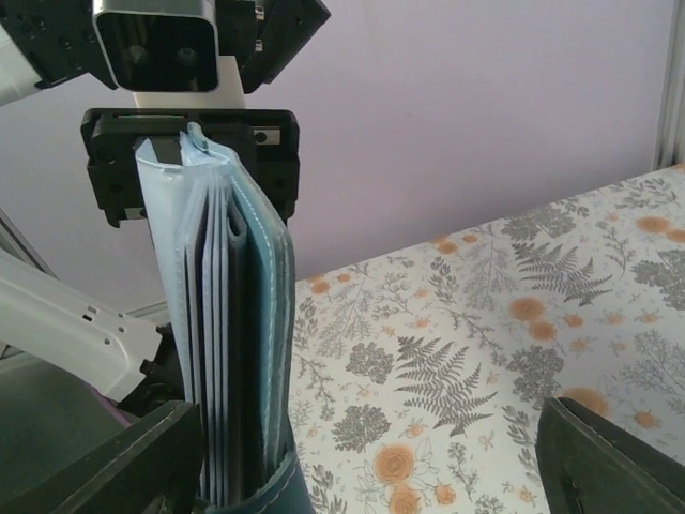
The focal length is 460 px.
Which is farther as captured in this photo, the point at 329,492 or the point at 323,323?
the point at 323,323

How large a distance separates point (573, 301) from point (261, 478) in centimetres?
53.5

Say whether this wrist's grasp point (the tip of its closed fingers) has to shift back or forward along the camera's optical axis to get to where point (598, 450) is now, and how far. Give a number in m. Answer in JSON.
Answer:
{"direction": "back", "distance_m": 0.024}

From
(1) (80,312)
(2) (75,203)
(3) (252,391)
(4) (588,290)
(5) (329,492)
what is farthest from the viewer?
(2) (75,203)

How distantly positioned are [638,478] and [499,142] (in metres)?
0.700

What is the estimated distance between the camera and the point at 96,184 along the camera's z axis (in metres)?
0.218

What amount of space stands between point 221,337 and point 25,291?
35.9 centimetres

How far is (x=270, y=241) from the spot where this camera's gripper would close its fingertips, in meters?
0.044

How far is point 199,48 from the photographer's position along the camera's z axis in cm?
18.8

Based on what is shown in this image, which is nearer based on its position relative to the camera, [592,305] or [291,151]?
[291,151]

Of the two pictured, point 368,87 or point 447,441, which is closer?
point 447,441

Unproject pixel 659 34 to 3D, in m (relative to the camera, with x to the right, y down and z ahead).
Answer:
(0.458, -0.320, 0.636)

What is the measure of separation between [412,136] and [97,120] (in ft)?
1.708

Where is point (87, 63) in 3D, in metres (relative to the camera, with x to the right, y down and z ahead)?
(-0.142, -0.108, 0.262)

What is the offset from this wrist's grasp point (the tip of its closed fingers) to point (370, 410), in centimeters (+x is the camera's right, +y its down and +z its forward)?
(2.5, 13.5, 41.1)

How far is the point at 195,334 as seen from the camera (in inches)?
4.05

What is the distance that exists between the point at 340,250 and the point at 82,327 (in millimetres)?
436

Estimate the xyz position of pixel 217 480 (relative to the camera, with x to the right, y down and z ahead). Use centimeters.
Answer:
(-2.8, 5.1, 10.6)

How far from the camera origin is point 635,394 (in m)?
0.433

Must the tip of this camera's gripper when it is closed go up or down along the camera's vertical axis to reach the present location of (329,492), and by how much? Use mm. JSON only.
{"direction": "down", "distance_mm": 194}

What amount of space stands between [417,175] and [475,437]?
404 millimetres

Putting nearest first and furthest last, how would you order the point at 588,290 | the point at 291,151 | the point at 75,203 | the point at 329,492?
the point at 291,151, the point at 329,492, the point at 588,290, the point at 75,203

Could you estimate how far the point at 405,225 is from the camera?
29.80 inches

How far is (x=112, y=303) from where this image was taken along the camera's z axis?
77.6cm

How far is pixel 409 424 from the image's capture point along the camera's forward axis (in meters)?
0.479

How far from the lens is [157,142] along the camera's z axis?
0.206 m

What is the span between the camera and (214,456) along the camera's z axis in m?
0.104
